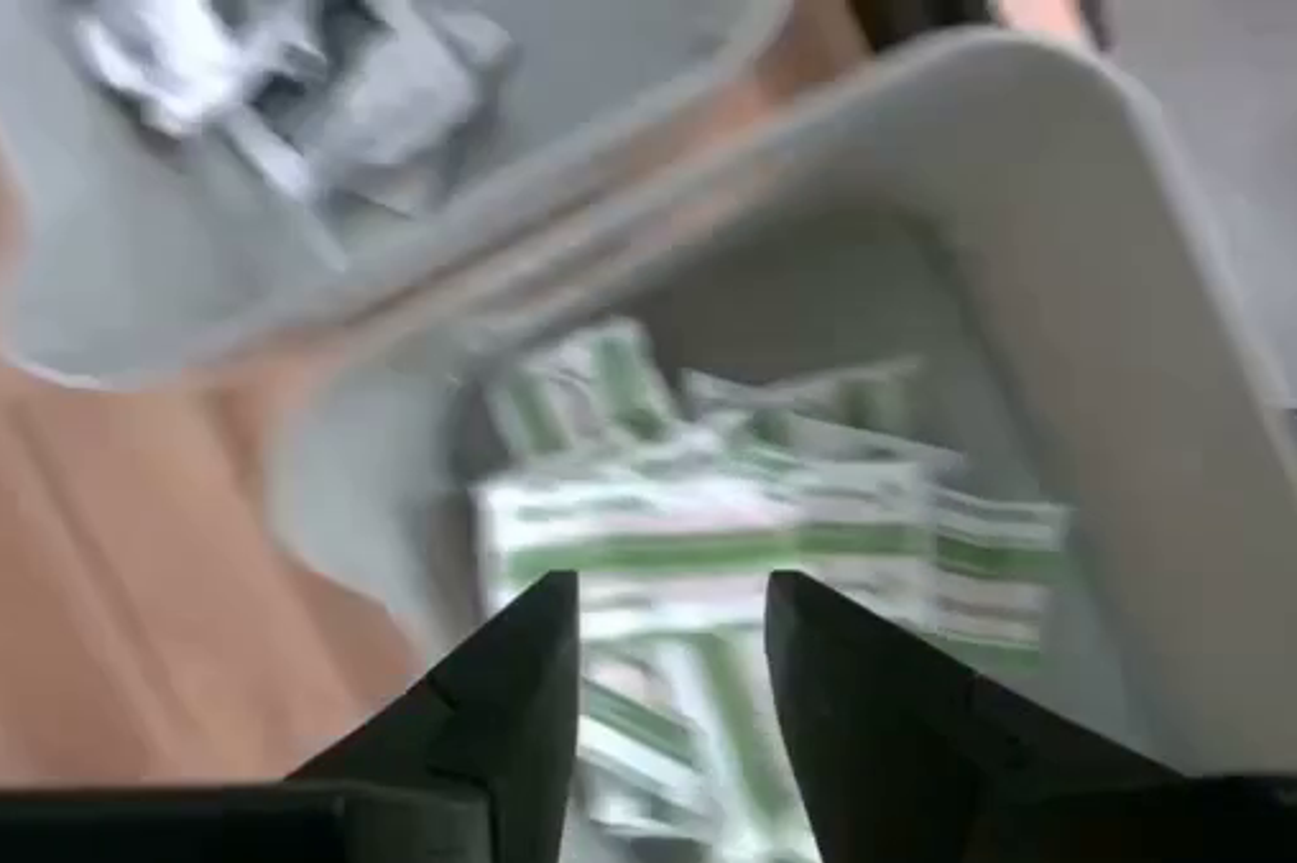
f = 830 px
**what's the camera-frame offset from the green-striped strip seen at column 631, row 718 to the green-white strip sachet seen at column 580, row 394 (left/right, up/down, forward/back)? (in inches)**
left by 0.4 in, then up by 2.5 in, then forward by 0.3 in

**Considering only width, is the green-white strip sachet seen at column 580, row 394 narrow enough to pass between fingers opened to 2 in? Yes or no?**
yes

